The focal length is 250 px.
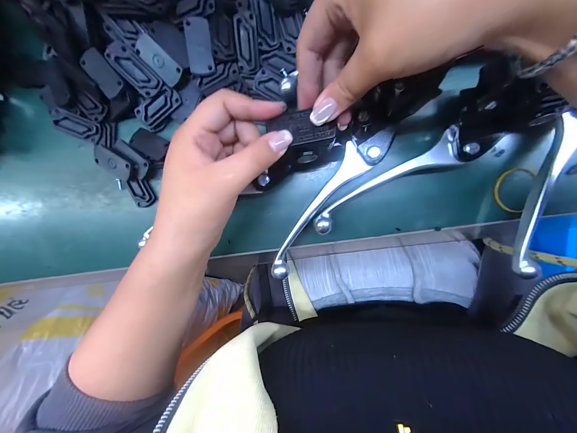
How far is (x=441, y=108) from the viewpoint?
24.3 cm

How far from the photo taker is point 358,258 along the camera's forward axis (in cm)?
28.3

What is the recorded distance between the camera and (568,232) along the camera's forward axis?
15.34 inches

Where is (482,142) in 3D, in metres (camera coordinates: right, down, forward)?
(0.161, -0.061, 0.204)

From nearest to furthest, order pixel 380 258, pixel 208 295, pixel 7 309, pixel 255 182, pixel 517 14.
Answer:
1. pixel 517 14
2. pixel 255 182
3. pixel 380 258
4. pixel 7 309
5. pixel 208 295

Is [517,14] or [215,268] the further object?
[215,268]

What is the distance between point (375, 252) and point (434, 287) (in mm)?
66

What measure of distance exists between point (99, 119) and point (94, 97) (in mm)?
21

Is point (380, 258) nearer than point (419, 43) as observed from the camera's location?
No

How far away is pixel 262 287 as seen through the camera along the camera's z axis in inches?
13.91

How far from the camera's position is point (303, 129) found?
18.4 cm

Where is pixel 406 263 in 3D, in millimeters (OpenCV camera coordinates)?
(129, 51, 267)

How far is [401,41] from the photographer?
0.392 ft

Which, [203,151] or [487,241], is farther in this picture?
[487,241]

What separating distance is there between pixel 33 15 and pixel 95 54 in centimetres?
5.3

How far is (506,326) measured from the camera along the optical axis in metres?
0.204

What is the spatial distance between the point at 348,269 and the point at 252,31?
0.839ft

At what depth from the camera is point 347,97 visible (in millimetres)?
162

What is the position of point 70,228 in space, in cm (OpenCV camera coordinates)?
(-25.8, 1.4, 29.1)

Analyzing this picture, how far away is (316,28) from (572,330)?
0.294 m

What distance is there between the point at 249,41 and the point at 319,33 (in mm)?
106

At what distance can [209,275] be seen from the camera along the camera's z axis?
1.028 metres

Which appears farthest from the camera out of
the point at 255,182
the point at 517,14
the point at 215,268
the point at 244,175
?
the point at 215,268
